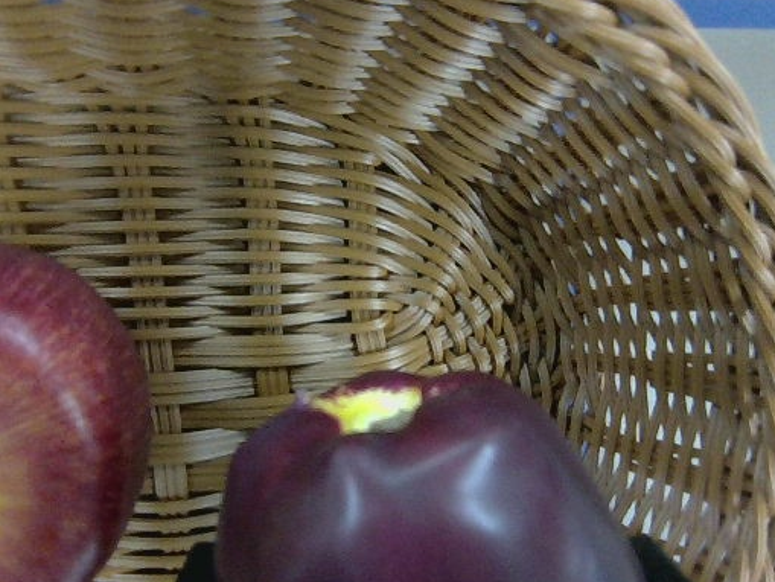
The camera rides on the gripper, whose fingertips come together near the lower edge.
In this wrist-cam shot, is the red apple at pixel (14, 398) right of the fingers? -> No
